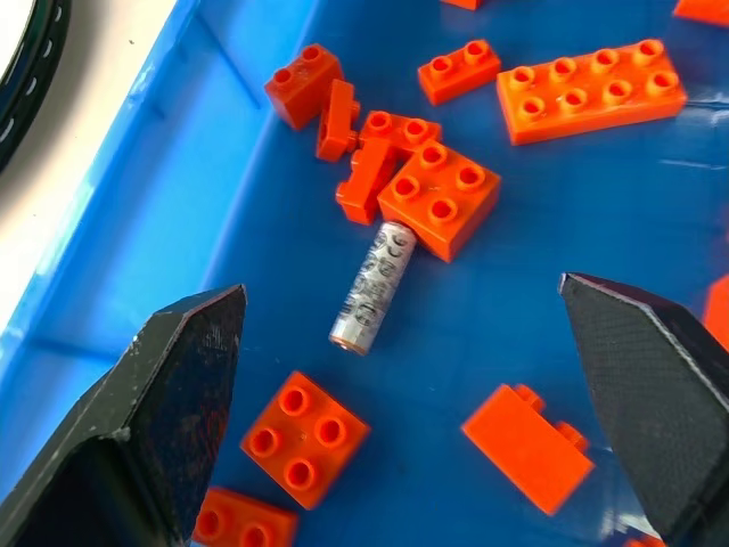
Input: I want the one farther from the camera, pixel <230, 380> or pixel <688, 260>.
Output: pixel <688, 260>
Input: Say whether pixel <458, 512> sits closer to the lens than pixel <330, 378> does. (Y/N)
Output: Y
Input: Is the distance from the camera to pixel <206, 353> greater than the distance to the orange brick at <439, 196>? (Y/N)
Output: N
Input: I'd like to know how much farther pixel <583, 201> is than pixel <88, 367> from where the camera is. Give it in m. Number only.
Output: 0.027
